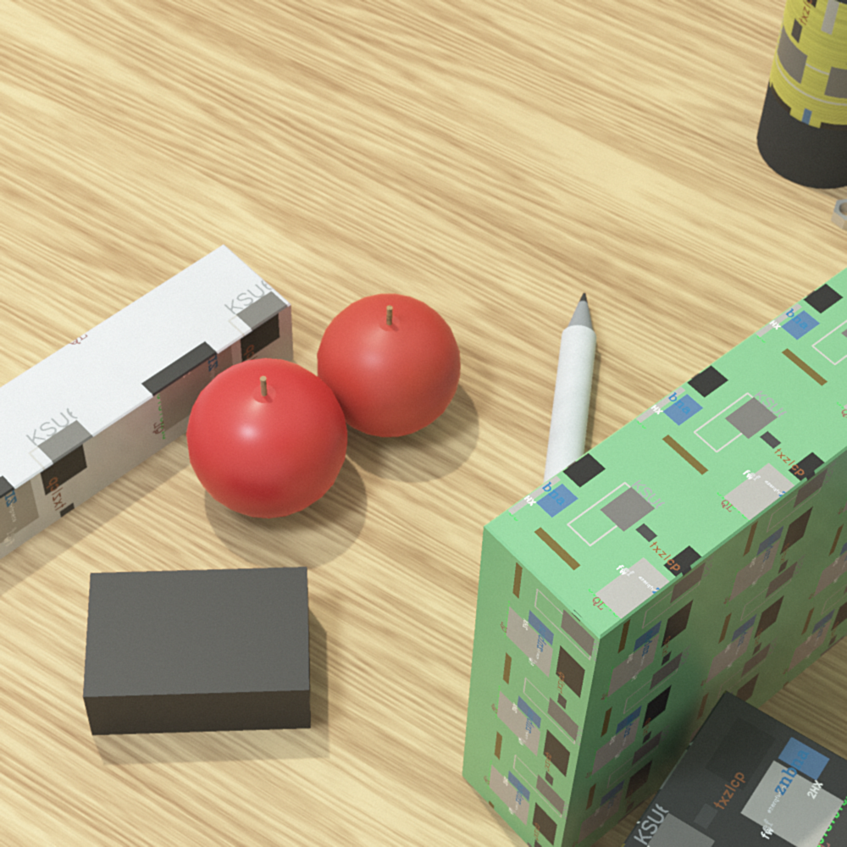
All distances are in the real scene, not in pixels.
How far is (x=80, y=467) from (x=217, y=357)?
0.07 meters

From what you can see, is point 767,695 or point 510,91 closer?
point 767,695

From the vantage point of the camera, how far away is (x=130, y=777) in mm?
773

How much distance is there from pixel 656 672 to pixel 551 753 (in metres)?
0.05

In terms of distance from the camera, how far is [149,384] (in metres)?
0.84

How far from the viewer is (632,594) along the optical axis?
2.034 ft

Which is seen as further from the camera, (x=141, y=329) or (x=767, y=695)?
(x=141, y=329)

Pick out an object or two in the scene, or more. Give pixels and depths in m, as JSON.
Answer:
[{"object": "marker", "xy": [572, 391], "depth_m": 0.870}]

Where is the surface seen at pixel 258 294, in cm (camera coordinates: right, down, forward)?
(-7.1, -5.6, 86.7)

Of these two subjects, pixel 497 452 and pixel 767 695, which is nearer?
pixel 767 695

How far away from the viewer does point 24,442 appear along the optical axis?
81.8 centimetres

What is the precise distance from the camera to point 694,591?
644 millimetres

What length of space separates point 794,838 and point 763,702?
0.11 m

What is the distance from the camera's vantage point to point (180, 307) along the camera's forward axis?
862 millimetres

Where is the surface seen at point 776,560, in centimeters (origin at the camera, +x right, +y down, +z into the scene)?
(12.0, 4.7, 68.3)

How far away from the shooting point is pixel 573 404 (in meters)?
0.87

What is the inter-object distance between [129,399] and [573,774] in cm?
26.2

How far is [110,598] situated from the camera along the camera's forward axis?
0.78 metres
